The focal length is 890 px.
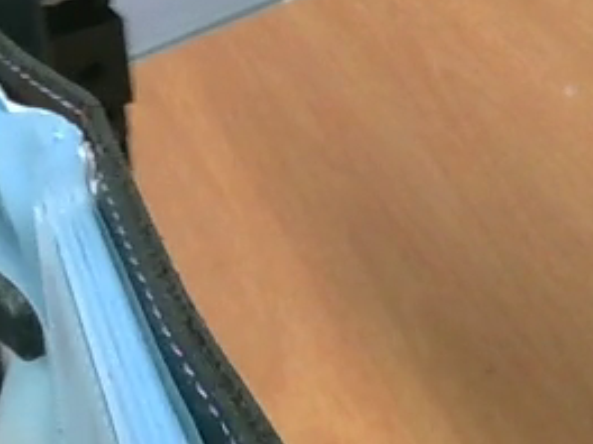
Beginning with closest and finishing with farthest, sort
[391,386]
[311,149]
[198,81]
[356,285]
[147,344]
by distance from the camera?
[147,344] → [391,386] → [356,285] → [311,149] → [198,81]

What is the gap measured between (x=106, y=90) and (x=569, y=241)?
36.3 centimetres

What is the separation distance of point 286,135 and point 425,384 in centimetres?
21.2

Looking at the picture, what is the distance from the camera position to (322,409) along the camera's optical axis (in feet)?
1.597

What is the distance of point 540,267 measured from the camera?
1.723 feet

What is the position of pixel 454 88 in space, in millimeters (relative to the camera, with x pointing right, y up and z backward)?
(106, 91, -626)

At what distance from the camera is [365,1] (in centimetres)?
70.0

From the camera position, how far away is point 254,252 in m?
0.560

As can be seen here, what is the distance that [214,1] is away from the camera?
77.9 cm

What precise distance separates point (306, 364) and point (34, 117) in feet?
1.295

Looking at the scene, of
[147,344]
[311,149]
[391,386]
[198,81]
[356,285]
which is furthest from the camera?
[198,81]

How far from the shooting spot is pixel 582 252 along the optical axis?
52.8 centimetres

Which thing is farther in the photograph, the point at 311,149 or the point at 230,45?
the point at 230,45

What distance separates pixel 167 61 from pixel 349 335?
0.294 m

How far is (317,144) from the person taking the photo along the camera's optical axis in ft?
2.003

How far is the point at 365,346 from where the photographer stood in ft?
1.665

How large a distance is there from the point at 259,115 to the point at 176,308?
0.543 meters

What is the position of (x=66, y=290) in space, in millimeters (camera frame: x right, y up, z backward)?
(-29, -9, -108)

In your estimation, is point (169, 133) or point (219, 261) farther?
point (169, 133)

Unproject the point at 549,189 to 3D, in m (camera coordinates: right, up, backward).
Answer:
(0.149, 0.020, -0.559)

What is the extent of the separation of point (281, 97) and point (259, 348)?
20.9 centimetres

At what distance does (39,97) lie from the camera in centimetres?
12.7

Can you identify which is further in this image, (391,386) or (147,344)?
(391,386)
